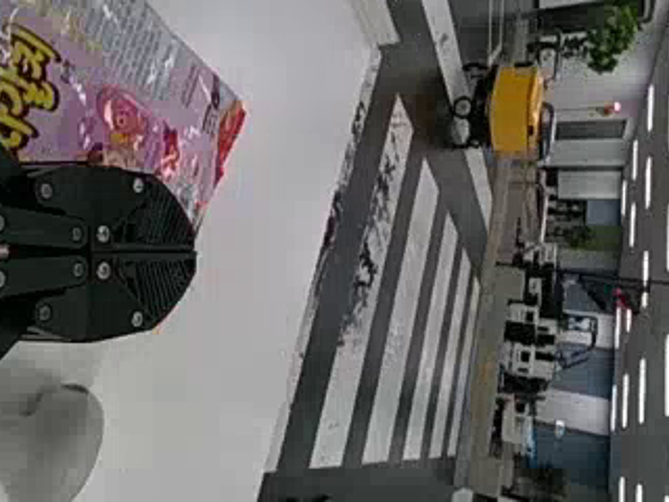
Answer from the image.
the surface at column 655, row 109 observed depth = 380.9 in
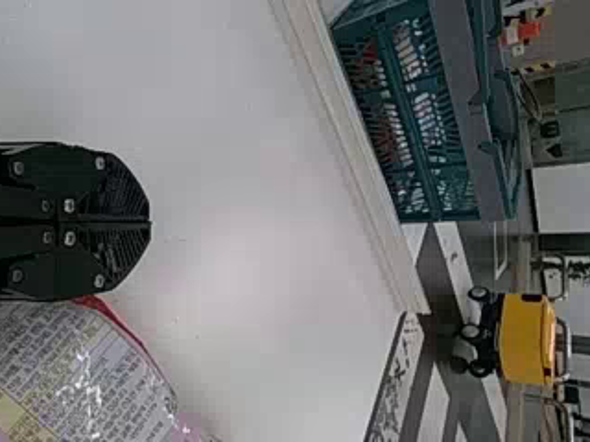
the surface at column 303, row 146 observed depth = 16.8 in
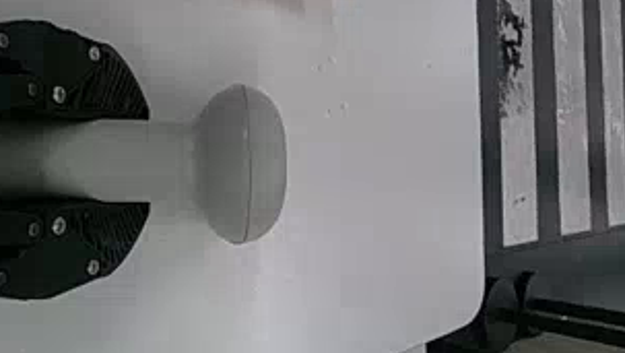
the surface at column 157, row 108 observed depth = 8.8 in
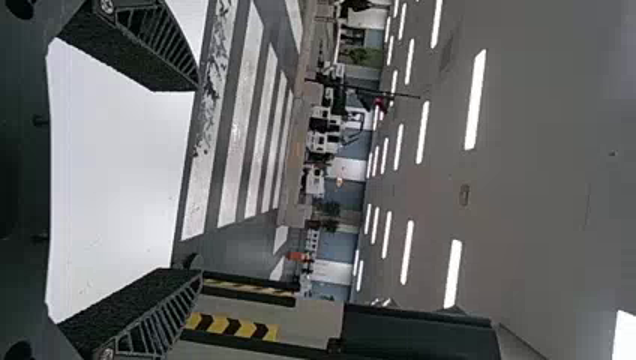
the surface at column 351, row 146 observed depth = 530.0 in
